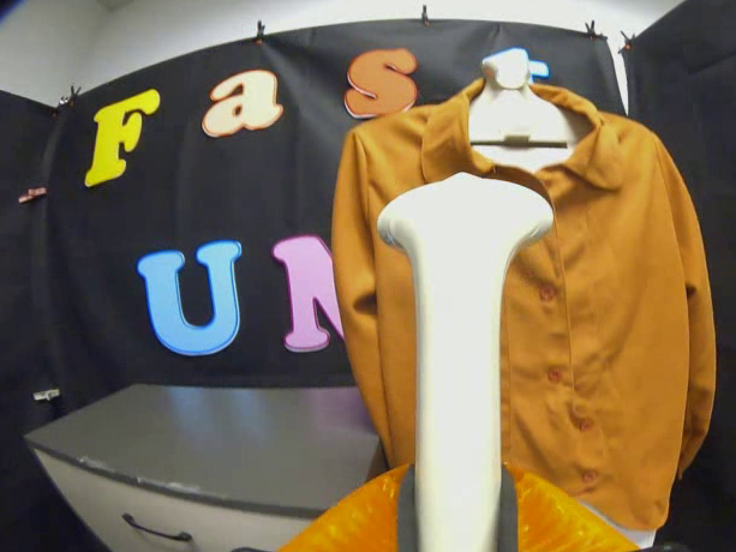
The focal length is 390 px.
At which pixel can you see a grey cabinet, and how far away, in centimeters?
(213,455), 38.2 centimeters

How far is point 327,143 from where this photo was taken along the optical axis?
968 mm

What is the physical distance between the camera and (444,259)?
0.470 feet

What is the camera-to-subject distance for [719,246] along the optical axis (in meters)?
0.623

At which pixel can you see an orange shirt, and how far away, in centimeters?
(598, 322), 37.3 centimeters

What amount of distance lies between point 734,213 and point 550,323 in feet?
2.144

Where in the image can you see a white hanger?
(516, 113)

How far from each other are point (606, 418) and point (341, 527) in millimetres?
396

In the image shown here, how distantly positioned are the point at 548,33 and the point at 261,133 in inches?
38.28

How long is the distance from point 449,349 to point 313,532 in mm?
81

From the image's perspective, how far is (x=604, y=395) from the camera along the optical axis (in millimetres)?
360

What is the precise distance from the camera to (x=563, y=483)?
349 millimetres

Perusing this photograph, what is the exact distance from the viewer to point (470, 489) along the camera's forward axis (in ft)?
0.334

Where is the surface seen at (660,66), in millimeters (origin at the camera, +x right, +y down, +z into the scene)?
(800, -758, 762)

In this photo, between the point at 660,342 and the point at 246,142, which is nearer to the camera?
the point at 660,342

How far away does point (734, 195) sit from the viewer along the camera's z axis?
562 millimetres

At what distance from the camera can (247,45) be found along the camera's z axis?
0.968m

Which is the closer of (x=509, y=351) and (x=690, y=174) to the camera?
(x=509, y=351)

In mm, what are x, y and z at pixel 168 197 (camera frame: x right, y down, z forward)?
(-563, -250, 971)

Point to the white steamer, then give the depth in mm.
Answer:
[459, 359], 126 mm
